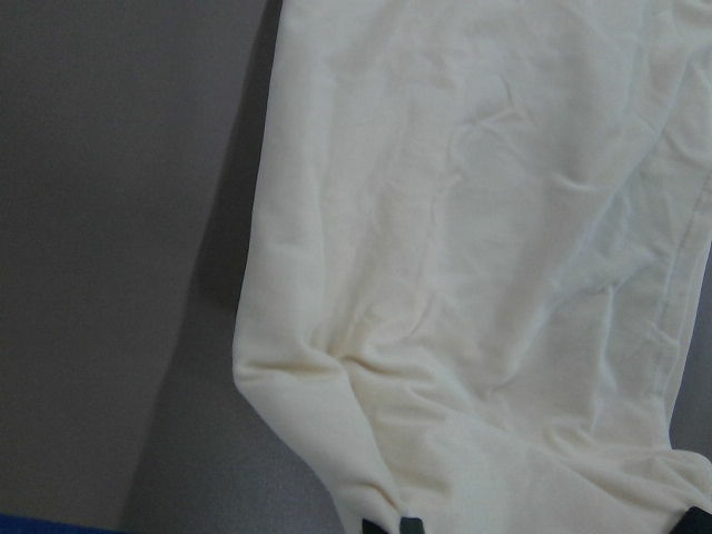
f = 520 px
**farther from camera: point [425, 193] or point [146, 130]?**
Point [425, 193].

